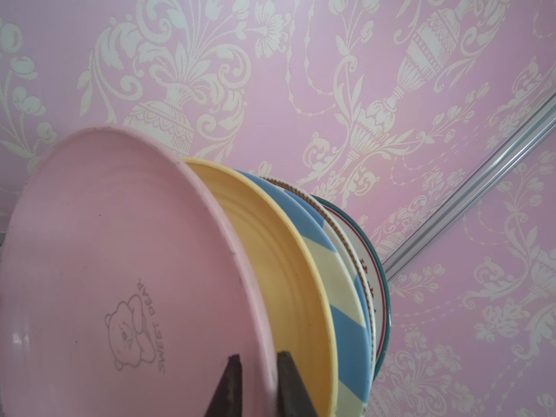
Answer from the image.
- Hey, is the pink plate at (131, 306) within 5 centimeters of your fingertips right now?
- Nope
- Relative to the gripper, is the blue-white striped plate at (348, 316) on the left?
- Nope
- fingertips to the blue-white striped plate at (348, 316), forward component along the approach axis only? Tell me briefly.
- About 4.8 centimeters, forward only.
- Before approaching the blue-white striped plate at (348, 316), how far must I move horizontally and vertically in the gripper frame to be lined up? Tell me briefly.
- You'd move 5.4 centimeters to the right and 2.6 centimeters down.
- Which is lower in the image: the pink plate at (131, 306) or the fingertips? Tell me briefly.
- In the image, the fingertips appear lower than the pink plate at (131, 306).
